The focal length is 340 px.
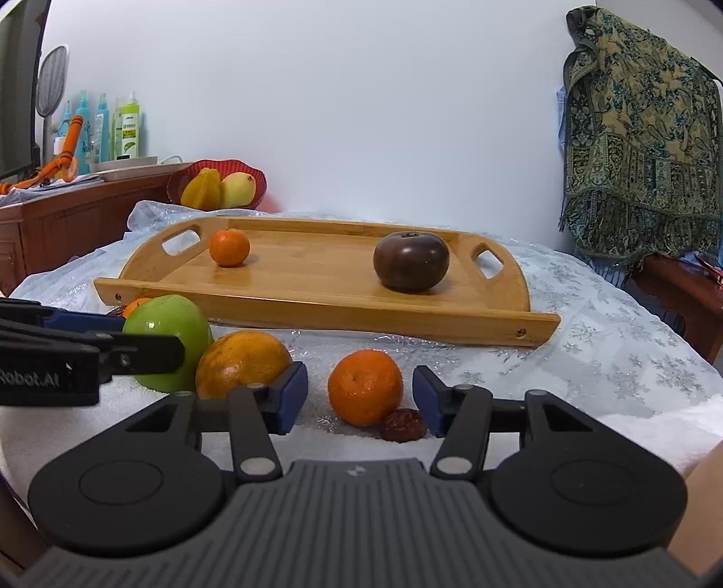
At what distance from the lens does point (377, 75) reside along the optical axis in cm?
65.4

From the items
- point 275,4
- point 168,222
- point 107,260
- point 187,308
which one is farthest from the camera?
point 275,4

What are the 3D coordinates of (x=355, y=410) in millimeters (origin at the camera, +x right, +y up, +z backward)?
(-1, -55, -146)

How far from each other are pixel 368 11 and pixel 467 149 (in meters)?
0.413

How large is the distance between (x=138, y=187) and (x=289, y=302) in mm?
536

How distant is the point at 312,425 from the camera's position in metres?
0.155

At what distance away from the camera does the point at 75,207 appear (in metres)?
0.383

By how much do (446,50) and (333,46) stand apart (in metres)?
0.262

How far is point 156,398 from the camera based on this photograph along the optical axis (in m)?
0.153

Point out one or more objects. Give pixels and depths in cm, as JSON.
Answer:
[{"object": "red date", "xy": [403, 425], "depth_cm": 14.7}, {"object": "small orange", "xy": [365, 387], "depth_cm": 14.8}, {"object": "big orange", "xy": [244, 362], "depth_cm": 14.1}]

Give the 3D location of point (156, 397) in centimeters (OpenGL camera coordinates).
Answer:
(-11.0, -5.9, -15.3)

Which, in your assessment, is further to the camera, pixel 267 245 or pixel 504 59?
pixel 504 59

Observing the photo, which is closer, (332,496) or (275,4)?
(332,496)

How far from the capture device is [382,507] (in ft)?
0.152

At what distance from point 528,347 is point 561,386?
0.148 feet

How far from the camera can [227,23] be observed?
0.619 m

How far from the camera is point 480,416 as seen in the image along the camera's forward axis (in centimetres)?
7.7

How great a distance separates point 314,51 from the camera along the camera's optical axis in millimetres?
643
